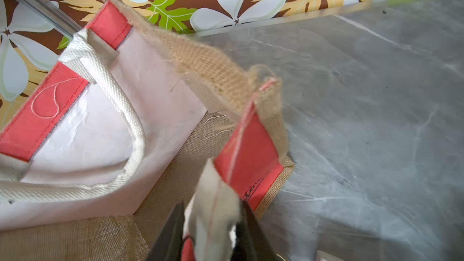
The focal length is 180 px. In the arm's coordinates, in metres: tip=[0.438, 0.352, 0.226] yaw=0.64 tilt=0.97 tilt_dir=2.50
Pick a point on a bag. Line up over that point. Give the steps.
Bag: at (71, 192)
Spot straight below the gripper: (206, 213)
Offset right in the picture ~ -0.164 m
Offset up in the picture ~ 0.014 m
Picture right, in the arm's axes = (cos(yaw), sin(yaw)) = (cos(0.64), sin(0.64)) = (0.802, 0.597)
Picture up, in the arm's axes = (-sin(yaw), cos(yaw)) = (-0.597, 0.802)
Move = offset right * picture right + offset up * picture up = -0.164 * (0.802, 0.597) + 0.014 * (-0.597, 0.802) = (-0.140, -0.087) m
New position = tip + move = (0.438, 0.352) + (-0.140, -0.087) = (0.298, 0.265) m
Length of the move = sqrt((-0.140)**2 + (-0.087)**2) = 0.165 m
Lined up already (within 0.02 m)? 0.165 >= 0.02, so no
